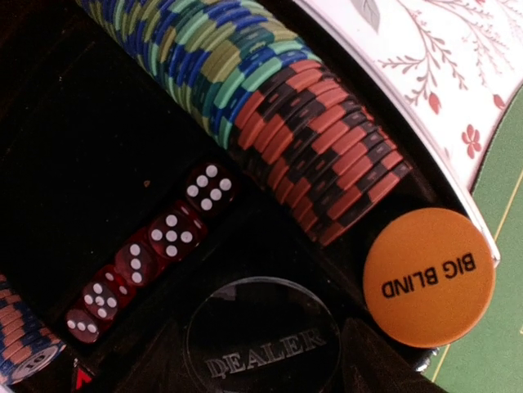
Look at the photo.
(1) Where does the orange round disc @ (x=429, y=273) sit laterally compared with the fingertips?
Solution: right by 0.057 m
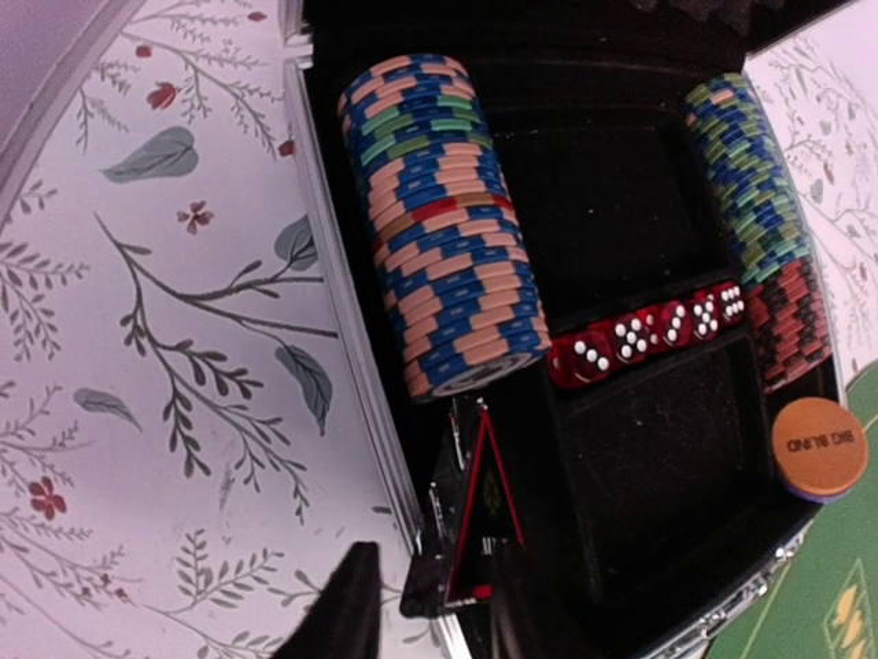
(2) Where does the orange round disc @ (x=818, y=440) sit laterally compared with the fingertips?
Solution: right by 0.164 m
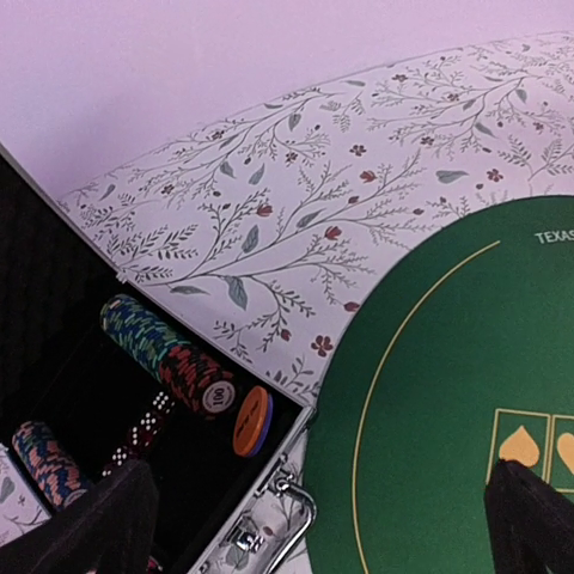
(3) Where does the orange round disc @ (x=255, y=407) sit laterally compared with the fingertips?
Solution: left by 0.042 m
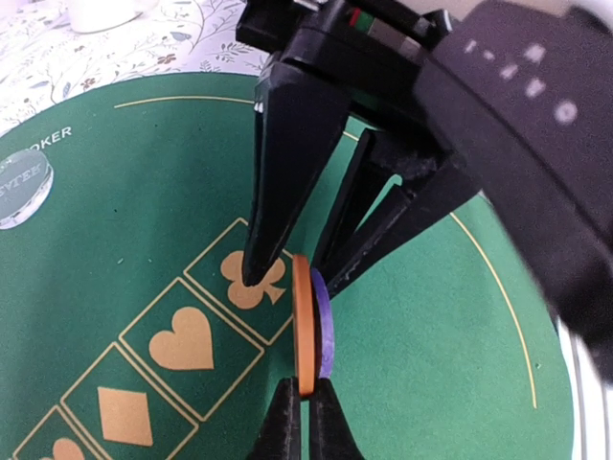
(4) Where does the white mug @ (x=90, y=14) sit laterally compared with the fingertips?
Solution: left by 0.241 m
